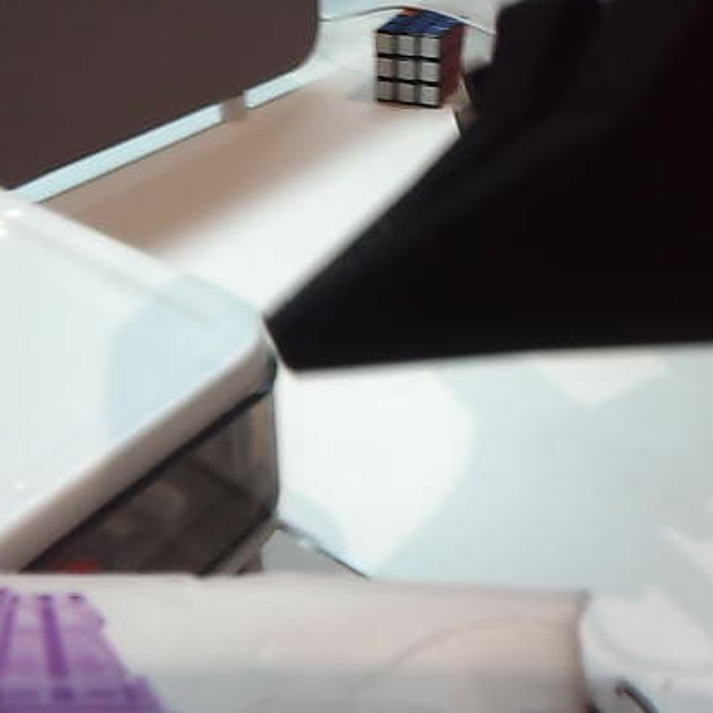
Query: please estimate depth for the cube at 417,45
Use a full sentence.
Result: The picture puts the cube at 417,45 at a depth of 684 mm.
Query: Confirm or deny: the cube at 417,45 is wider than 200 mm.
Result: No
